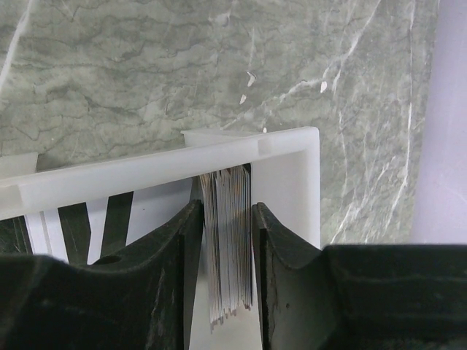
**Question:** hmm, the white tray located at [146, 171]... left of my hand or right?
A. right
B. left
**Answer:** B

